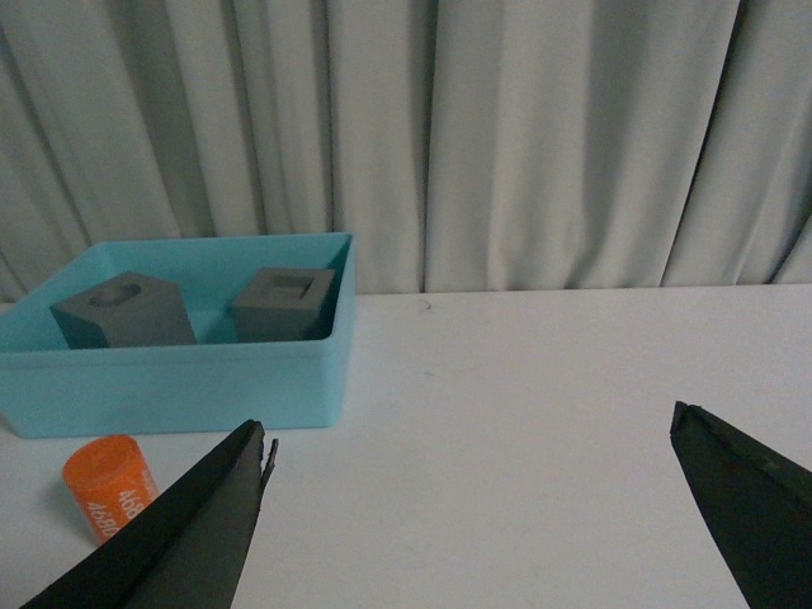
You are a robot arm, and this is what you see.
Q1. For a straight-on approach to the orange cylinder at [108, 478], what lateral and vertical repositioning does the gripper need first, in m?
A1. 0.204 m left, then 0.190 m down

